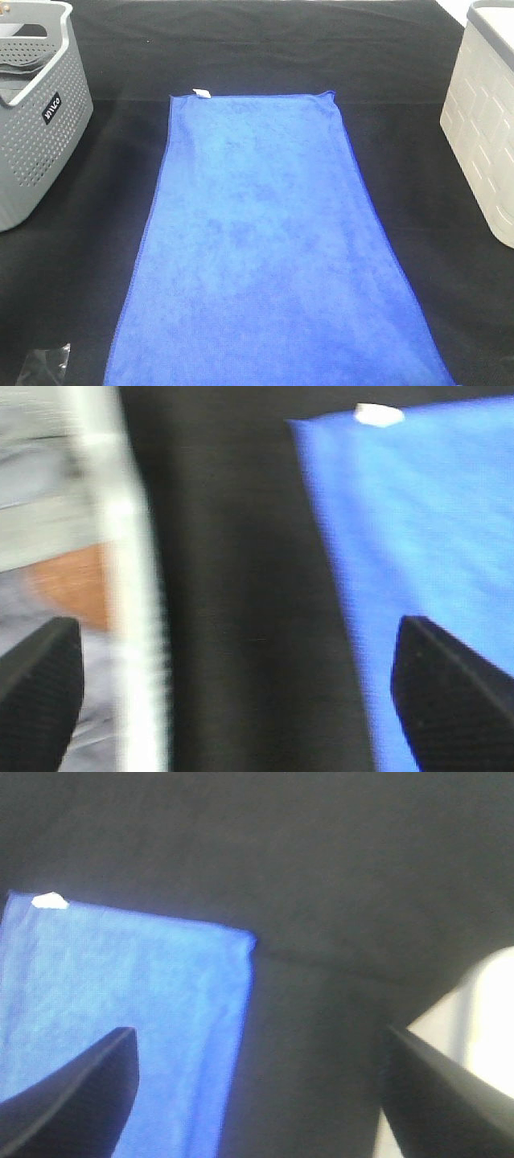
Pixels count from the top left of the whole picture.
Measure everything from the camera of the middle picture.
Q: Which way is the tag at column 379, row 415 from the gripper, left or right?
A) right B) left
A: A) right
Q: How long is a straight line from the fingertips to the grey basket at column 123, row 529?
A) 81mm B) 340mm C) 40mm D) 166mm
A: D) 166mm
Q: Ignoring left-right and up-down, how far ahead of the fingers along the gripper's pointing direction is the tag at column 379, row 415?
A) 558mm B) 341mm
A: B) 341mm
